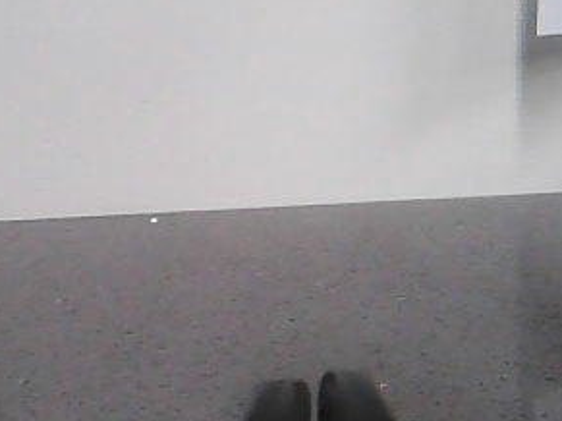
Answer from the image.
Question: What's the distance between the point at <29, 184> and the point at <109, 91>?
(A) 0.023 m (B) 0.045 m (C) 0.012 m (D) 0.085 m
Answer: D

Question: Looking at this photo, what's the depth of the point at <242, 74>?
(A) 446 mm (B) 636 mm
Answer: B

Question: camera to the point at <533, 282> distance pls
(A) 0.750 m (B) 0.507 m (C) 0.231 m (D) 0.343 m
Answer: B

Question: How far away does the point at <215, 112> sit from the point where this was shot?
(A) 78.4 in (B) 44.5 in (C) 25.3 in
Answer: C

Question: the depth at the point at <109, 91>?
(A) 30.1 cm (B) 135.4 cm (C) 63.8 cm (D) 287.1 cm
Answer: C

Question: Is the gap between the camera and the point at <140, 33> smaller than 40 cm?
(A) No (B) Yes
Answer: A

